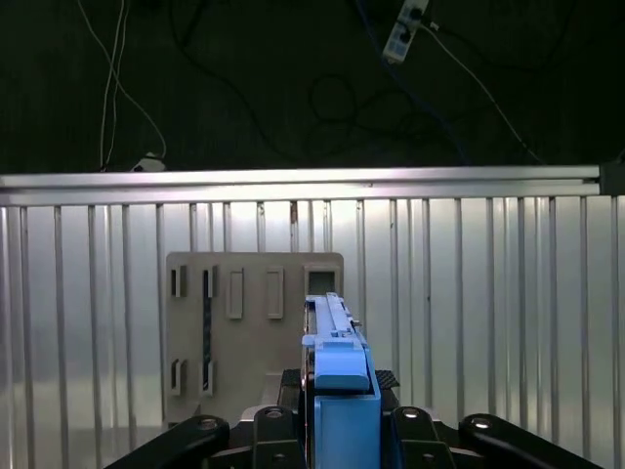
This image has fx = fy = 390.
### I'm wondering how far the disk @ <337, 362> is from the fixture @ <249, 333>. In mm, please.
Approx. 347 mm

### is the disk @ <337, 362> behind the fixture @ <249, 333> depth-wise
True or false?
False

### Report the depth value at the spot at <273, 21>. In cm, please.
Approx. 127.3 cm

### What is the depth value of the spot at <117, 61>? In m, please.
Approx. 1.268 m

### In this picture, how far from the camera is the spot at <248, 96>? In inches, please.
Approx. 50.2 in

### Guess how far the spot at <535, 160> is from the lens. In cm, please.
Approx. 129.8 cm

